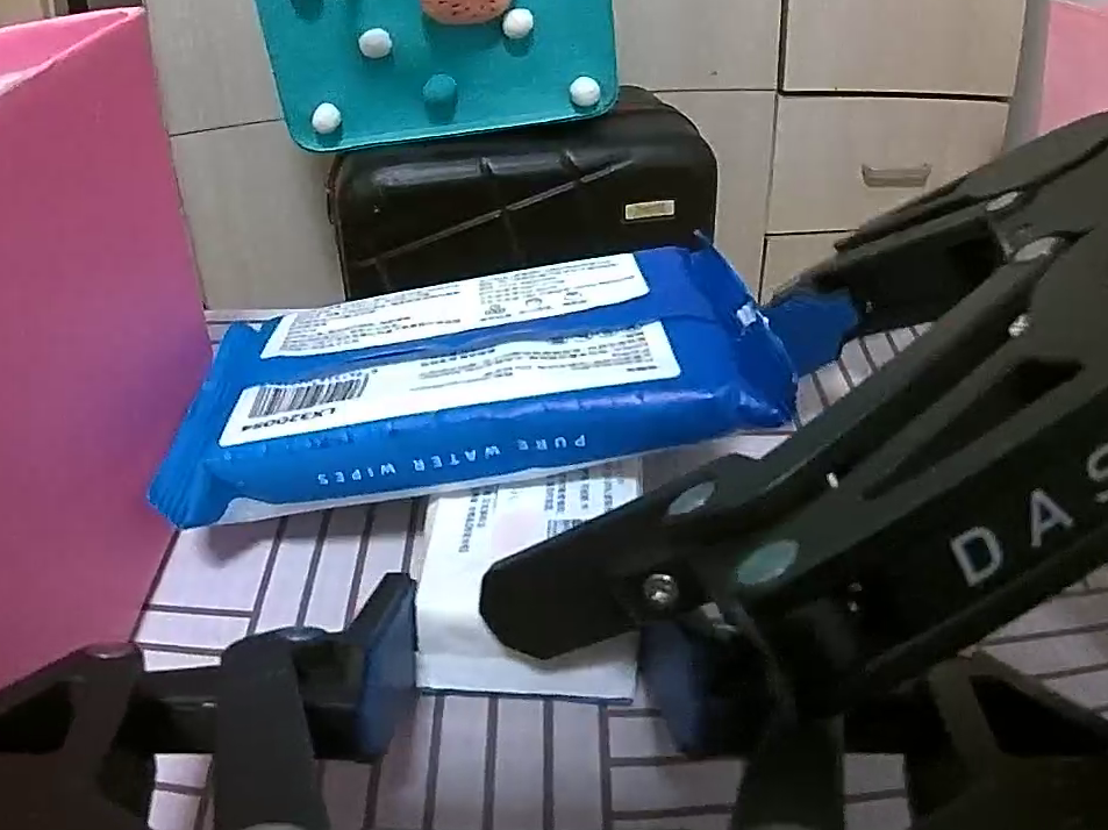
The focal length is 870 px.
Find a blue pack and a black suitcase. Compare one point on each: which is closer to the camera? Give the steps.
Blue pack: pixel (567, 365), depth ≈ 16.5 cm
Black suitcase: pixel (451, 208), depth ≈ 72.3 cm
Depths: 16.5 < 72.3
Closer to the camera: blue pack
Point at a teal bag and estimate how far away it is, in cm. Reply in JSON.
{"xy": [464, 14], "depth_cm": 64.1}
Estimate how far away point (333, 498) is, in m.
0.16
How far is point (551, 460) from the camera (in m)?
0.16
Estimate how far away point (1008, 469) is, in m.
0.07
